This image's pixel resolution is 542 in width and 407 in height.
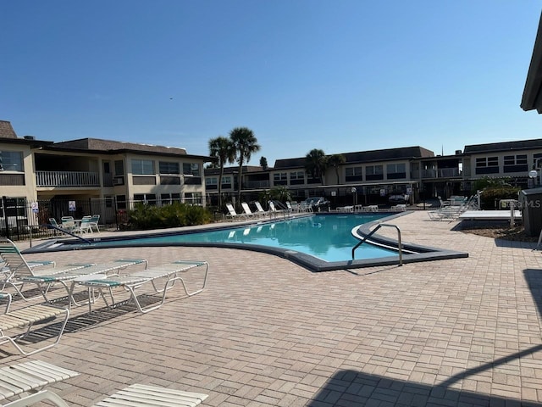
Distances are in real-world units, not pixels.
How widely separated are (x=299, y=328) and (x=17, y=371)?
9.57ft

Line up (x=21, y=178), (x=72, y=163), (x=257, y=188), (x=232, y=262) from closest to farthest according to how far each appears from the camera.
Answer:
(x=232, y=262) → (x=21, y=178) → (x=72, y=163) → (x=257, y=188)

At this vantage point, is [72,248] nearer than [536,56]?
No

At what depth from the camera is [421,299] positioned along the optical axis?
5789mm

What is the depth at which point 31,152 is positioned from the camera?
2184 centimetres

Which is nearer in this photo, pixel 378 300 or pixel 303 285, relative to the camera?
pixel 378 300

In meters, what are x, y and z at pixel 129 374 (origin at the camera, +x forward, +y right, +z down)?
(3.78, -1.29, 1.55)

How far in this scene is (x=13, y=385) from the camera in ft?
8.22

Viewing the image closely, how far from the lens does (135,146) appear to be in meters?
30.4

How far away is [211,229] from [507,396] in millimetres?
19504

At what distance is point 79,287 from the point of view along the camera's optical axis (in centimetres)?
761

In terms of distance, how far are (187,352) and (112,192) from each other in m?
25.0

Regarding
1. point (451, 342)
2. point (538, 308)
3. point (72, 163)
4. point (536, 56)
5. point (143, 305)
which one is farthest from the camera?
point (72, 163)

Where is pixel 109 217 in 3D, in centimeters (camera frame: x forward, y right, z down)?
(2733, -1060, 92)

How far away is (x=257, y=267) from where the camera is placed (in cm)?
916

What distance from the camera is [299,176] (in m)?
48.2

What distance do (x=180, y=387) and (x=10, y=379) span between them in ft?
4.26

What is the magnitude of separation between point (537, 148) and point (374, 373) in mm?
39566

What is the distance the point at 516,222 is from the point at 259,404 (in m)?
16.0

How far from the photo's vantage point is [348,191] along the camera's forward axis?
41.7 metres

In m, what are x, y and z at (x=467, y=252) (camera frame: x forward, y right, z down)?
(9.77, 4.63, 1.14)

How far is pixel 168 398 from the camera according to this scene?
8.11ft

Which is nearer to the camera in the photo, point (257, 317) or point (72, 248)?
point (257, 317)
